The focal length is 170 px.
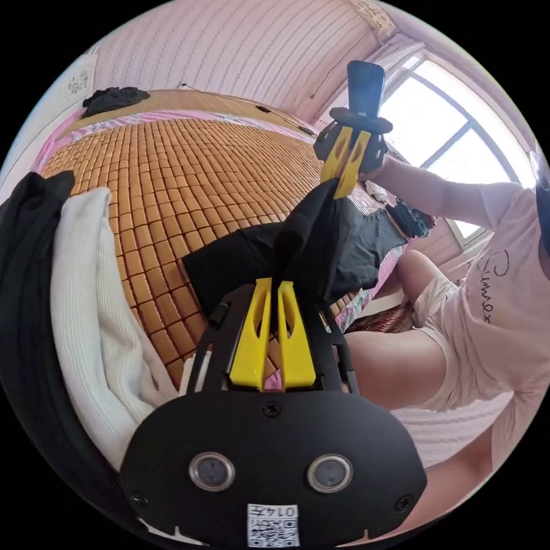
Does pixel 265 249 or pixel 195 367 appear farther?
pixel 265 249

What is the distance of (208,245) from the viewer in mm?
206

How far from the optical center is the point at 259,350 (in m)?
0.07

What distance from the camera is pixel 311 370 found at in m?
0.06

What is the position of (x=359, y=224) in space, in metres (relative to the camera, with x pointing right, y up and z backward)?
(0.268, 0.163, -0.477)

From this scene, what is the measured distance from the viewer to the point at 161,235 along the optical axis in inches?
7.36

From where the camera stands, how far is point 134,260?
0.16 meters

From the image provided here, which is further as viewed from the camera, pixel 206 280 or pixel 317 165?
pixel 317 165

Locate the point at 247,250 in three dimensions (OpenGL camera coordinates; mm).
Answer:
(-37, 33, -223)

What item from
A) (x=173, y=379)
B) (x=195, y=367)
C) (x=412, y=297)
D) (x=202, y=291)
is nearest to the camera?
(x=195, y=367)

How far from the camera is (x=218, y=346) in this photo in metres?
0.07

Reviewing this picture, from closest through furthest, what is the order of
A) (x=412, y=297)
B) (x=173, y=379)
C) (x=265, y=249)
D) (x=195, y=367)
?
1. (x=195, y=367)
2. (x=173, y=379)
3. (x=265, y=249)
4. (x=412, y=297)

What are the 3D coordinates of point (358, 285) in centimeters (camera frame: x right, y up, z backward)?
(16.4, -2.0, -30.1)

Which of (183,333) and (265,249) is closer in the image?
(183,333)

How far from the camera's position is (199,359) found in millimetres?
65

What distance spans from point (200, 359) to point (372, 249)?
0.48 meters

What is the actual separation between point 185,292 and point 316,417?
7.00 inches

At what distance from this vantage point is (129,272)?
0.490 ft

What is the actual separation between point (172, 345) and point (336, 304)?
245mm

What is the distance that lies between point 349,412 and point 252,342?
51 millimetres

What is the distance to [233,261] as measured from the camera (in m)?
0.21

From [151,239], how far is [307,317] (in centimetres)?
21.2

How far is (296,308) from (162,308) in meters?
0.15
